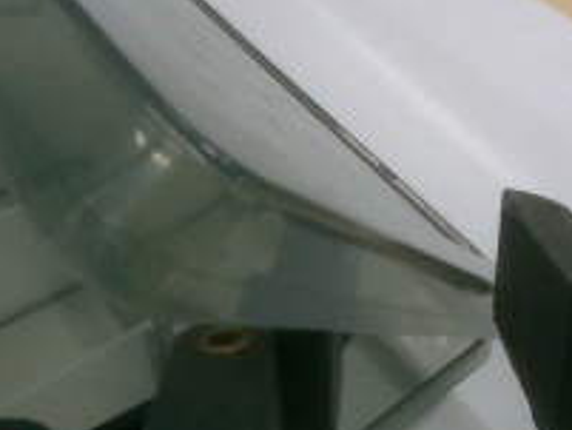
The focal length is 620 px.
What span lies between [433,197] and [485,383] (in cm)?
7.5

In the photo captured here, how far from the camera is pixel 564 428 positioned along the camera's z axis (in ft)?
0.25

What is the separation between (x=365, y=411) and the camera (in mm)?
176

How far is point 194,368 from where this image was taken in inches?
2.69

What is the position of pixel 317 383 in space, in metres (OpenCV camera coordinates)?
(0.004, 0.021, 0.079)

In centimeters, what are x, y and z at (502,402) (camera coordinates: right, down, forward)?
(6.5, 5.6, 18.0)

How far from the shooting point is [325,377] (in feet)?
0.26

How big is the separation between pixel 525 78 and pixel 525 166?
0.06 m

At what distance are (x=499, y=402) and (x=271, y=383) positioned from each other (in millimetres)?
137

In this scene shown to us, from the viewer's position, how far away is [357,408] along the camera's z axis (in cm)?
17.7

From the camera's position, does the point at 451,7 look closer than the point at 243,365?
No

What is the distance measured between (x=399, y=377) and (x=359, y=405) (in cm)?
1.5

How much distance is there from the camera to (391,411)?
0.14m

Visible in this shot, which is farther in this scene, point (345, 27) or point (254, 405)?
point (345, 27)

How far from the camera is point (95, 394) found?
145mm

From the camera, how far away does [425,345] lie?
0.19m

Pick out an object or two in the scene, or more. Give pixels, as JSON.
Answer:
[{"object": "clear lid", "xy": [194, 143]}]

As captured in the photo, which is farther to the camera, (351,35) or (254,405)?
(351,35)
